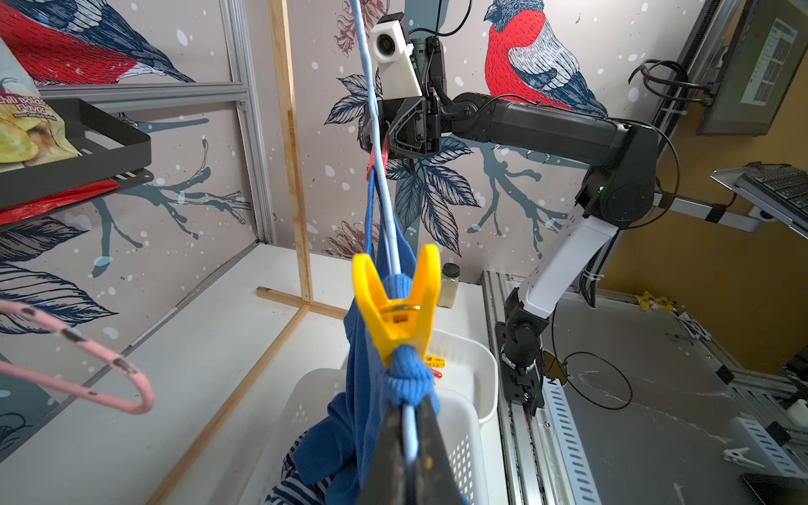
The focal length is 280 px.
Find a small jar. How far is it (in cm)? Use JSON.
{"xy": [450, 272], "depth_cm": 69.9}
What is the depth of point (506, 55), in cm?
63.7
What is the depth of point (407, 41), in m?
0.329
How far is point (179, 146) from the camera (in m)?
0.650
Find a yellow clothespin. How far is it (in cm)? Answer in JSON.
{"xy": [397, 320], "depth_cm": 9.1}
